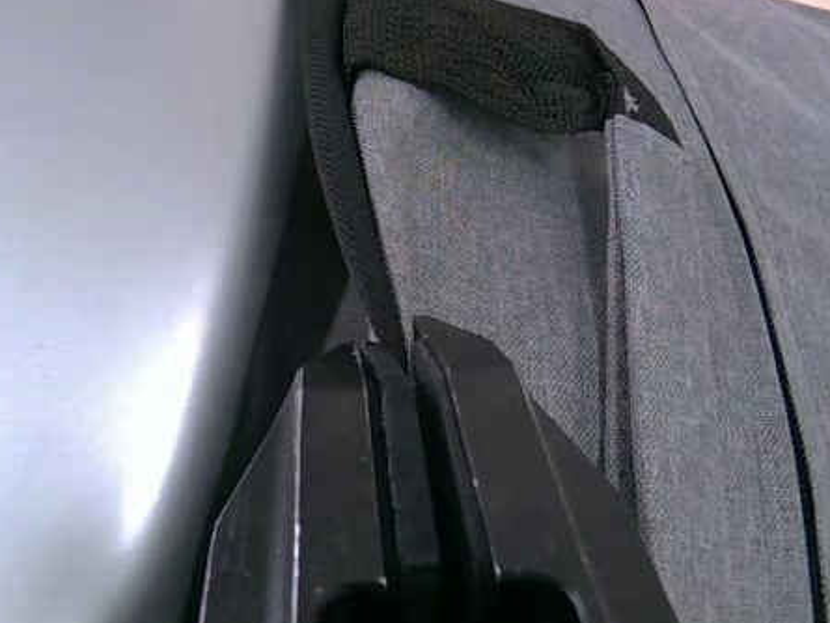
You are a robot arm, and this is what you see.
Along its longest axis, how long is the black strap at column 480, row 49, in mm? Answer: That's around 50 mm.
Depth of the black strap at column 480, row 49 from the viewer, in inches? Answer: Approximately 5.1 in.
